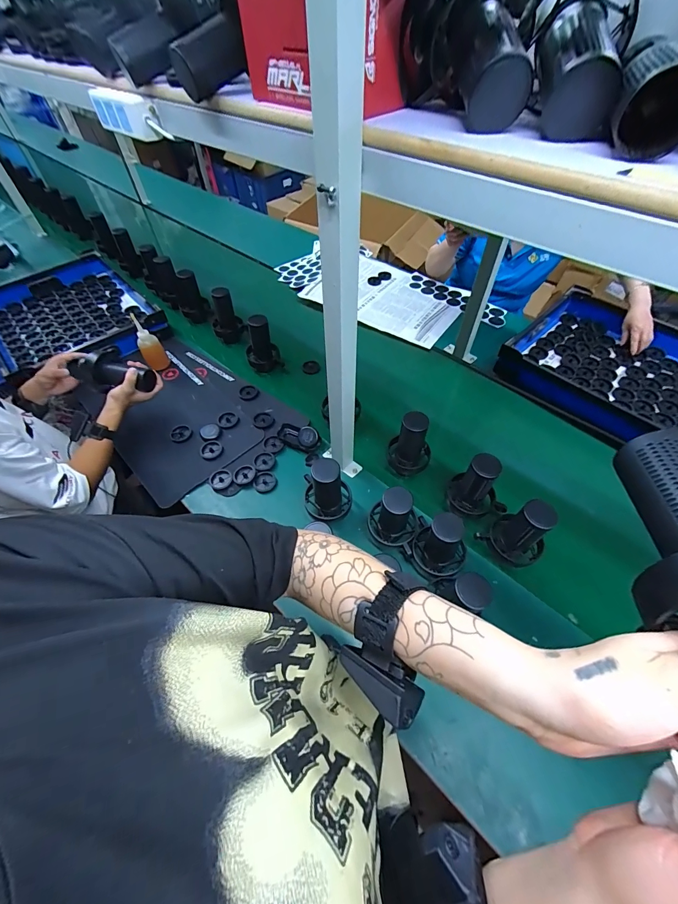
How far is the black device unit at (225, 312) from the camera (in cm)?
108.3
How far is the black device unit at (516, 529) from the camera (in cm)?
63.4
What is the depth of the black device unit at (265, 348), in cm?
99.0
